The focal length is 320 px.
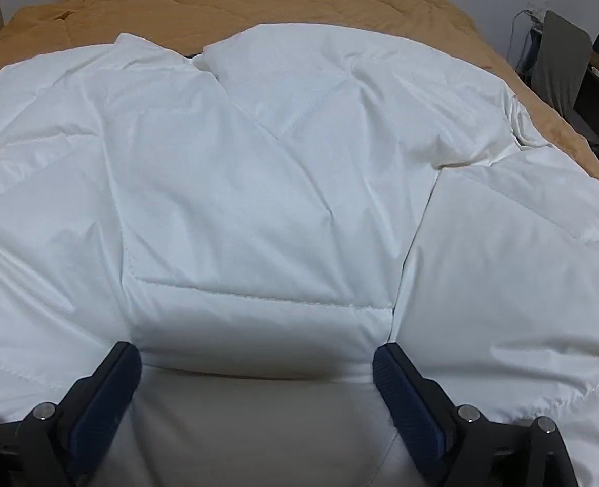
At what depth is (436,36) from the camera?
71.6 centimetres

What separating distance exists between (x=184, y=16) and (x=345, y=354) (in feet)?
2.394

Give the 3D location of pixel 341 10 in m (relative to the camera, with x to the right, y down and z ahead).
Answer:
(0.142, -0.647, 0.697)

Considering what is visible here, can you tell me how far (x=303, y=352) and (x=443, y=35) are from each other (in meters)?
1.037

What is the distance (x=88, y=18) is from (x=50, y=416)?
3.063 feet

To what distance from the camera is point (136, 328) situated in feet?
0.367

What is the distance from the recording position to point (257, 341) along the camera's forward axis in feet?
0.392

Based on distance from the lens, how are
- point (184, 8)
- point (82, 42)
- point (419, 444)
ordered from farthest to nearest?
point (184, 8) > point (82, 42) > point (419, 444)

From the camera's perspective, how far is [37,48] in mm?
401

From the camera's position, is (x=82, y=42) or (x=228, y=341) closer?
(x=228, y=341)

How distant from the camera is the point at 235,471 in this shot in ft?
0.276

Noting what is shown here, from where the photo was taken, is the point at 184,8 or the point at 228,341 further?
the point at 184,8

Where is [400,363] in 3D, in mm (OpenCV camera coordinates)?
(36, 40, 99)

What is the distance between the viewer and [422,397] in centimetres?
7.9

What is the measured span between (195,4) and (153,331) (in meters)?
0.829

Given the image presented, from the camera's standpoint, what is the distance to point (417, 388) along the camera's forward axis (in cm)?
8.4

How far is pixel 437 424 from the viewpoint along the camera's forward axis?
0.066 m

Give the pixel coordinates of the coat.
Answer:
(208,179)
